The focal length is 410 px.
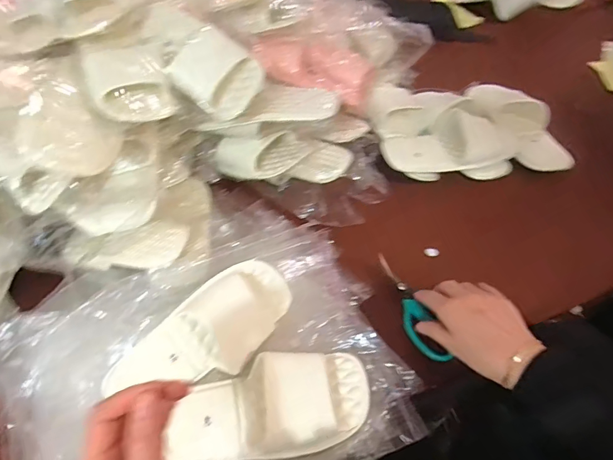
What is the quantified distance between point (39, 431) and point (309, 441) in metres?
0.29

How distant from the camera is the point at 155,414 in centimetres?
27.3

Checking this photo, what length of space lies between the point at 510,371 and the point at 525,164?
0.44 meters

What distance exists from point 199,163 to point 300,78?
213 millimetres

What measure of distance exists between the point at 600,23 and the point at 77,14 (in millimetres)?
1199

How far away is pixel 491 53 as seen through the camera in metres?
1.04

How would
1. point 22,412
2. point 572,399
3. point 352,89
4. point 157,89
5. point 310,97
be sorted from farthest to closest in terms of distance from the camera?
point 352,89
point 310,97
point 157,89
point 22,412
point 572,399

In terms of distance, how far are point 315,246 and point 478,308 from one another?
0.23m

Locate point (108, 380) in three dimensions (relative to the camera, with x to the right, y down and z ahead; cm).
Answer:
(-21.7, 16.4, 43.4)

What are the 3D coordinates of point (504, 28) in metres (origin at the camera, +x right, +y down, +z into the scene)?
(0.488, -0.499, 1.042)

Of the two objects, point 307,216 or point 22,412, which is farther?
point 307,216

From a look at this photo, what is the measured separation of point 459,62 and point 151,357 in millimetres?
1003

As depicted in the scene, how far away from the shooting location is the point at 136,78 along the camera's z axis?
1.689 feet

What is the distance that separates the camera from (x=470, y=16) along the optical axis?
3.432 feet

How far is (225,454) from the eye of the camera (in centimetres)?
42.1

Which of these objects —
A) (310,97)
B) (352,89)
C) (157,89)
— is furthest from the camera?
(352,89)

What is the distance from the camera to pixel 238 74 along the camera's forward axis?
0.55 metres

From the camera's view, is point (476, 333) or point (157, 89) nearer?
point (476, 333)

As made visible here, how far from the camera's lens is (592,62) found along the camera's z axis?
89.7 centimetres

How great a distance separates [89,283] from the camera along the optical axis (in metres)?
0.58

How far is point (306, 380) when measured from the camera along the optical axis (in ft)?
1.44

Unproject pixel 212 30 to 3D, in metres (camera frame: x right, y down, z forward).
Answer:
(-0.125, -0.263, 0.530)
